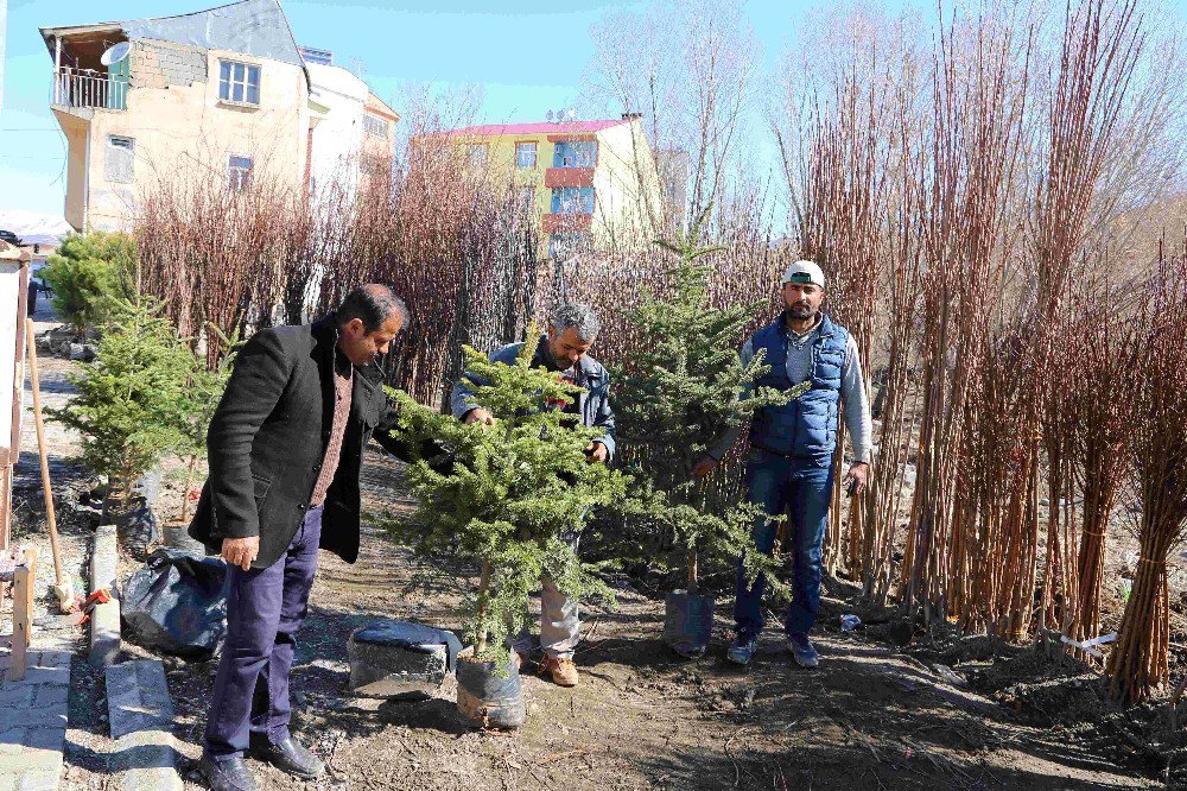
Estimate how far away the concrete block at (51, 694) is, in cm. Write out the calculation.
Opposite edges: (35, 696), (67, 696)
Real span: about 12.6 cm
Apparent span = 67 - 35 = 32 px
Focal length: about 920 px
Distance from the camera = focal length * real span / apparent span = 920 * 12.6 / 32 = 362.2 cm
